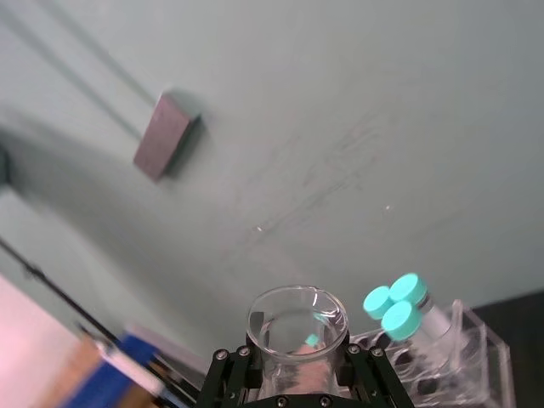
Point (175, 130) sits 0.806 meters from the camera.
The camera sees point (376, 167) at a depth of 0.659 meters.
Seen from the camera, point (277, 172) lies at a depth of 0.772 meters.
